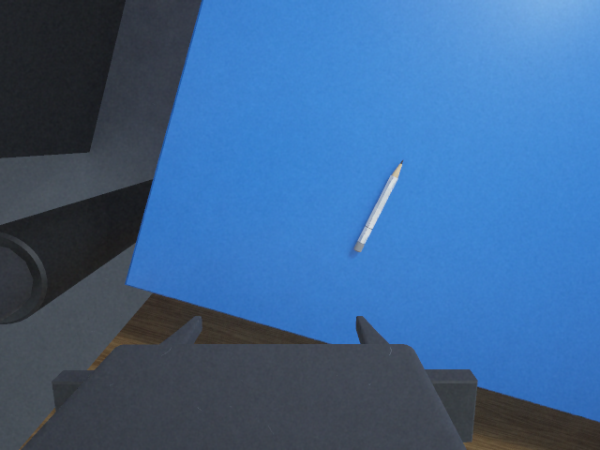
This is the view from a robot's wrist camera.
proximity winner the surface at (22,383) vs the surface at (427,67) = The surface at (427,67)
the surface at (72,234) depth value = 43.7 centimetres
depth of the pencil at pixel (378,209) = 38.4 centimetres
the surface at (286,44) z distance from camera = 35.8 centimetres
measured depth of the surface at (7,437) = 120.9 centimetres
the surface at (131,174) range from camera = 106.5 centimetres
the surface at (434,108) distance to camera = 37.4 centimetres
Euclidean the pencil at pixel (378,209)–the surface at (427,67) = 13.6 centimetres
